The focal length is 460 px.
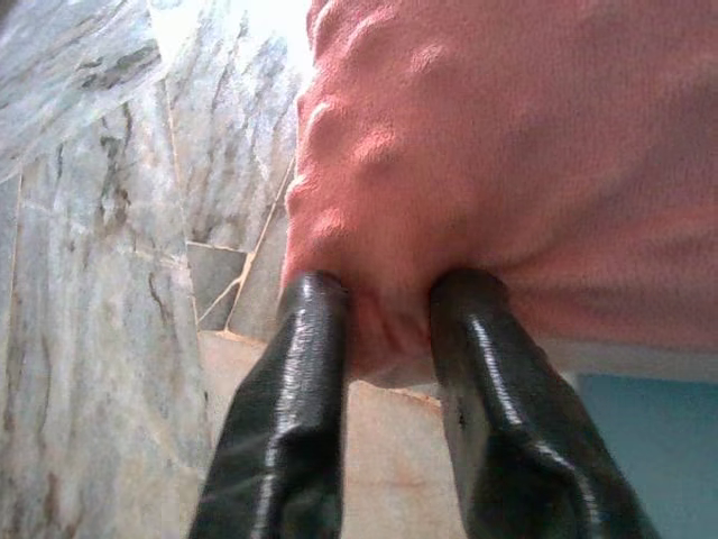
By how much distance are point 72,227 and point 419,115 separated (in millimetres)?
805

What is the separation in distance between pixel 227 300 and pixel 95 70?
24.45 inches

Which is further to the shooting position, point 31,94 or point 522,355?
point 31,94

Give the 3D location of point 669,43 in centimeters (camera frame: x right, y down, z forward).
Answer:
(5.2, -3.9, 7.6)

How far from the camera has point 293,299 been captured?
3.16 inches

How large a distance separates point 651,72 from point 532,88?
0.020 meters

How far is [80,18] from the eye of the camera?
0.957m

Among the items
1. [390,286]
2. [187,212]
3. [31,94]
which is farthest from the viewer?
[31,94]

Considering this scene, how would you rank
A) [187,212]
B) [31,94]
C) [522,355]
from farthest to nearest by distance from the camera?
[31,94] > [187,212] > [522,355]

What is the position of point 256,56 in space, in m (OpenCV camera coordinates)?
(-0.164, -0.333, 0.699)

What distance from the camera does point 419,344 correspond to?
9.5cm

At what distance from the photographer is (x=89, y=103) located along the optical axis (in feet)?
2.720

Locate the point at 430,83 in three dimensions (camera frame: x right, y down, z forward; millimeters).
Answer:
(13, -36, 87)

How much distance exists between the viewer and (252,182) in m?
0.611

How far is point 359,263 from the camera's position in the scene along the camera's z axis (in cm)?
8.9

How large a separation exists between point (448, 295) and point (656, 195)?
0.138 feet

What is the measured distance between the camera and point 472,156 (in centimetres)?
8.5

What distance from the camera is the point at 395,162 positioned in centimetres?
8.7

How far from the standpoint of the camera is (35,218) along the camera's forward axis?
30.55 inches

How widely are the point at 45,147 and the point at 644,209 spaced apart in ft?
3.310

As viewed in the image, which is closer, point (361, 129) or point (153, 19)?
point (361, 129)

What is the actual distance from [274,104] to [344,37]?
58.5cm

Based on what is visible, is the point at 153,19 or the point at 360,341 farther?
the point at 153,19
